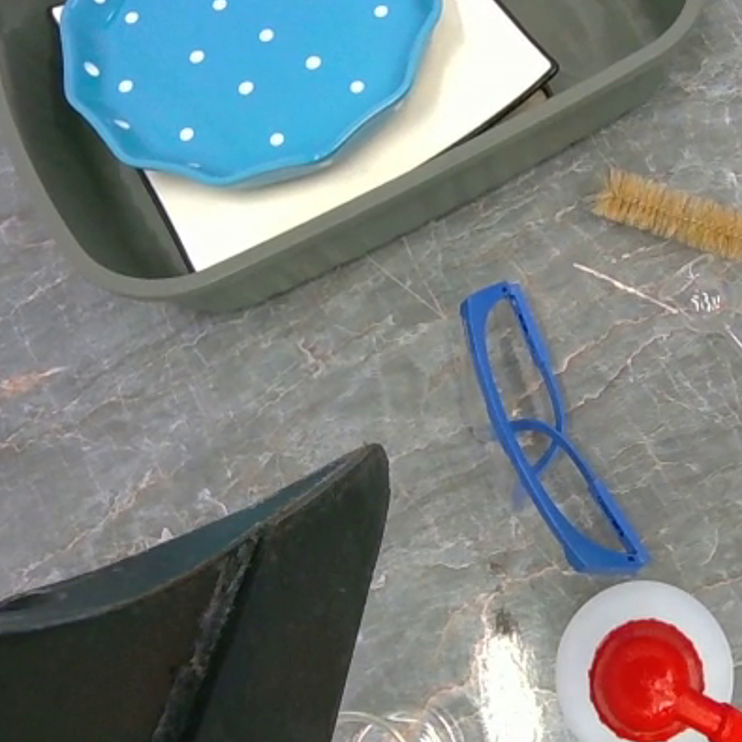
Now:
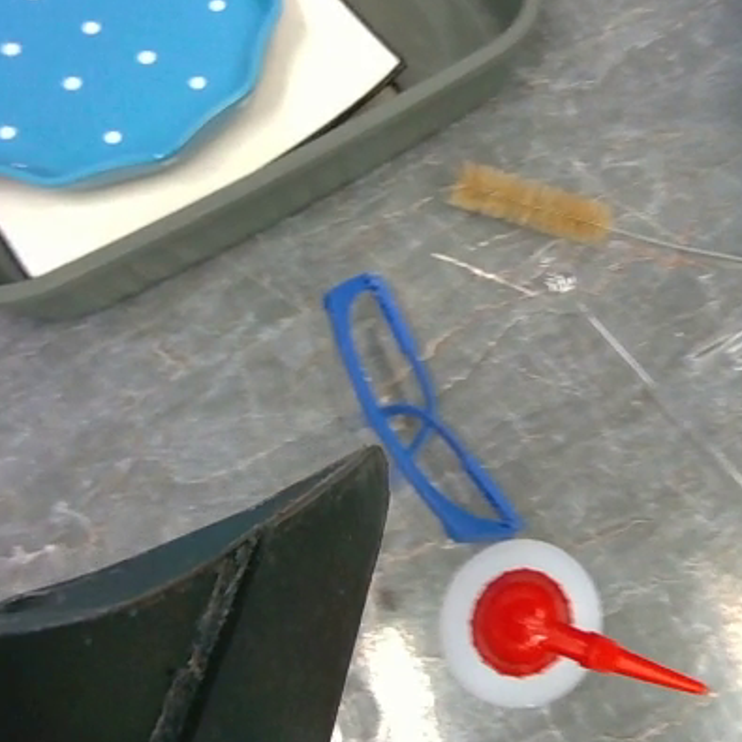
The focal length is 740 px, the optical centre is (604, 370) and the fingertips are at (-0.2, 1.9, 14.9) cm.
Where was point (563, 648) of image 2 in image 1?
[693, 720]
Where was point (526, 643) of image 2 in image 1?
[651, 709]
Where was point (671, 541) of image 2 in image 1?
out of view
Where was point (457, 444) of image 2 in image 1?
[585, 465]
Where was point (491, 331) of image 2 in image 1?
[628, 348]
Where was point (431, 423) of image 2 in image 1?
[559, 441]
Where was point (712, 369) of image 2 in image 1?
out of view
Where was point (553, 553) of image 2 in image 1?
[684, 601]
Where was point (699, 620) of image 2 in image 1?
out of view
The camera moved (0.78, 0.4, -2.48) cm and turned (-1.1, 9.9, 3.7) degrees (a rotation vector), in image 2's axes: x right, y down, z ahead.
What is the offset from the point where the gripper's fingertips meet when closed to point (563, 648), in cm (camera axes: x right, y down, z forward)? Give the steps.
In image 1: (693, 720)
Lens distortion: small
Corrected for the turn = (693, 720) rotated by (1.1, -9.9, -3.7) degrees = (586, 698)
Parallax in y = 698 - 648 = 50 px
Pixels from centre = 698 - 370 = 328 px
Depth = (focal length * move down - pixels from centre * move ahead) / parallax = (740 * 0.4 - 328 * (-2.48)) / 50 = (296 - (-813.44)) / 50 = 1109.44 / 50 = 22.2 cm
Right of the camera = (x - centre x) * depth / focal length = (563 - 604) * 22.2 / 740 = -1.2 cm
Down from the camera = (y - centre y) * depth / focal length = (648 - 370) * 22.2 / 740 = 8.3 cm
From the fingertips = (right, down, depth) - fingertips = (-1.2, 8.3, 22.2) - (-0.2, 1.9, 14.9) = (-1.0, 6.4, 7.3) cm
Would closing now pinch that exact spot? no
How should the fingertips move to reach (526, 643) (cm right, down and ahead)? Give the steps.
In image 1: (651, 709)
Lens distortion: small
Corrected for the turn = (651, 709) rotated by (1.1, -9.9, -3.7) degrees = (544, 693)
Parallax in y = 693 - 643 = 50 px
Pixels from centre = 693 - 370 = 323 px
Depth = (focal length * move down - pixels from centre * move ahead) / parallax = (740 * 0.4 - 323 * (-2.48)) / 50 = (296 - (-801.04)) / 50 = 1097.04 / 50 = 21.9 cm
Right of the camera = (x - centre x) * depth / focal length = (526 - 604) * 21.9 / 740 = -2.3 cm
Down from the camera = (y - centre y) * depth / focal length = (643 - 370) * 21.9 / 740 = 8.1 cm
From the fingertips = (right, down, depth) - fingertips = (-2.3, 8.1, 21.9) - (-0.2, 1.9, 14.9) = (-2.1, 6.2, 7.0) cm
Would closing now pinch that exact spot? no
